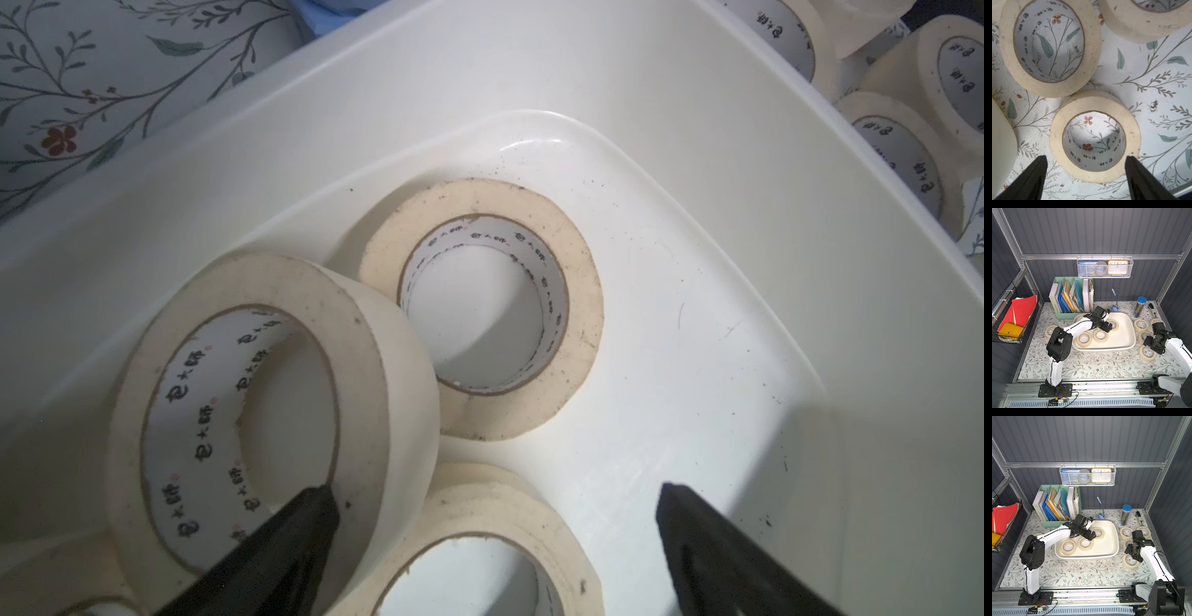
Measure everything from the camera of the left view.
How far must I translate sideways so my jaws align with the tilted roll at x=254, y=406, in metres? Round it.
0.11 left
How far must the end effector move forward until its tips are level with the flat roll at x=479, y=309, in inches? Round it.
4
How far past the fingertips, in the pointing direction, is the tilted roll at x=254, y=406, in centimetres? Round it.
6
